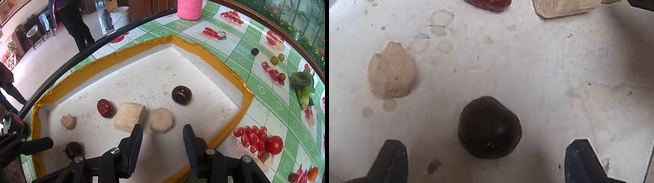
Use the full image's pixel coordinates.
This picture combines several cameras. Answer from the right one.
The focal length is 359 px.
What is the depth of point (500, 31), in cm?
18.4
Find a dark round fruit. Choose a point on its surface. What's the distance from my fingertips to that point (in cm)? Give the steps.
Where the fingertips would meet: pixel (483, 148), depth ≈ 13.1 cm
Dark round fruit: pixel (489, 125), depth ≈ 13.7 cm
Ahead = object depth − fingertip depth = 13.7 − 13.1 = 0.6 cm
Right of the fingertips ≈ 0.2 cm
Down from the fingertips ≈ -0.7 cm
Total distance = √(ahead² + right² + down²) = √(0.6² + 0.2² + (-0.7)²) = 0.9 cm
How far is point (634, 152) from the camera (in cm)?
16.1
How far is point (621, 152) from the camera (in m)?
0.160
